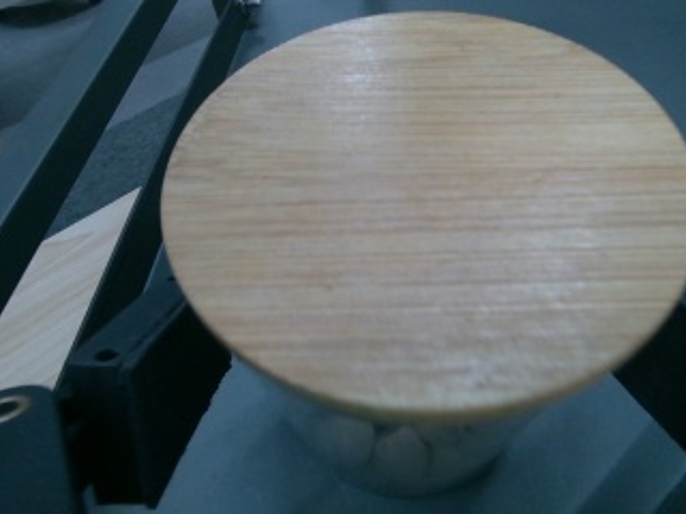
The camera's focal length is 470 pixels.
Prompt: Pixel (129, 281) — depth (millimeters)? Return JSON.
Response: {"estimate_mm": 163}

Prompt: Depth estimate for pixel (69, 273), please. Use millimeters. Return JSON.
Response: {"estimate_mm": 312}

Prompt: what is distance of pixel (624, 37) to the camera
Use millimeters. Return JSON.
Response: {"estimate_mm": 210}

Prompt: Can you tell how far pixel (58, 337) is from the camera (millimeters)? Return JSON.
Response: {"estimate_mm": 284}

Prompt: Pixel (33, 262) is less than 190 millimeters from camera, true? Return JSON.
Response: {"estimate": false}

